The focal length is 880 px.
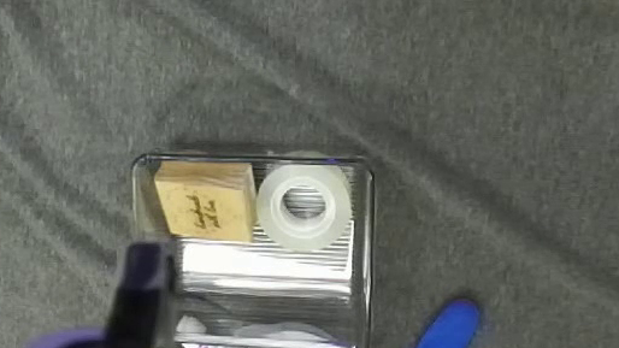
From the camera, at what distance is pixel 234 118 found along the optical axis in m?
0.51

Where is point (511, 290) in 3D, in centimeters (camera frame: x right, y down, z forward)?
(11.7, 6.8, 52.5)

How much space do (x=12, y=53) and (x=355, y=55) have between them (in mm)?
202

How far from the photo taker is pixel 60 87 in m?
0.52

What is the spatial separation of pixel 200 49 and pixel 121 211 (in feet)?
0.37

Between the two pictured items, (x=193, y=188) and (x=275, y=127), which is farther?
(x=275, y=127)

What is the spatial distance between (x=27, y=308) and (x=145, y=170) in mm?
138

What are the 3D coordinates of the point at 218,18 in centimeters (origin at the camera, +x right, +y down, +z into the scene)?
(-5.2, -8.8, 49.7)

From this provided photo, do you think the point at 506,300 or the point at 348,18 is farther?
the point at 506,300

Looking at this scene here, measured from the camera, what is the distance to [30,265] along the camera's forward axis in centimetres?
55.3

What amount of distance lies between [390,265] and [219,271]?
103 millimetres

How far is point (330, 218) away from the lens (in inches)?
19.91

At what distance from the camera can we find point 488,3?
480 millimetres

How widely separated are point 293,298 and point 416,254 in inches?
3.08

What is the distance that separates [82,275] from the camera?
55.1 cm

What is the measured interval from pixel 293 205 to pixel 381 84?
85 mm

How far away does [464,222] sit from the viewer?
0.52m

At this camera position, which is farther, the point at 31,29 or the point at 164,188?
the point at 31,29

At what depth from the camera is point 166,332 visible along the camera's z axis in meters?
0.13

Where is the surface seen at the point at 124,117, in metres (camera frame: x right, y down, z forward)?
(-0.110, -0.034, 0.520)

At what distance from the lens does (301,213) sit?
0.51 meters
